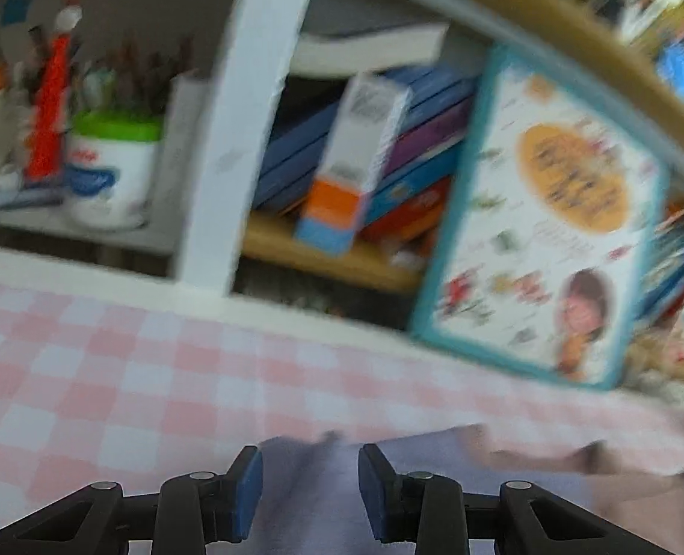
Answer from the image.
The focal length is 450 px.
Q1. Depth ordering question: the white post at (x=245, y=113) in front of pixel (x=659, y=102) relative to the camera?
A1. Yep.

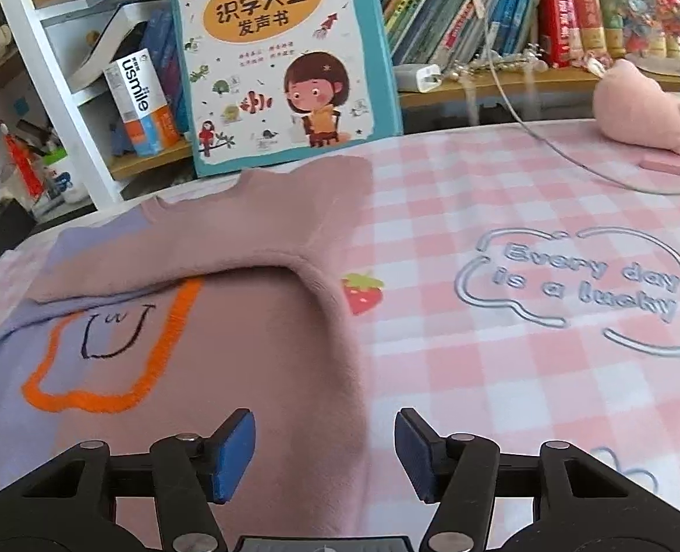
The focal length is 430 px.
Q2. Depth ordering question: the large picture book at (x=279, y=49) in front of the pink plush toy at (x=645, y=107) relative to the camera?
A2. Nope.

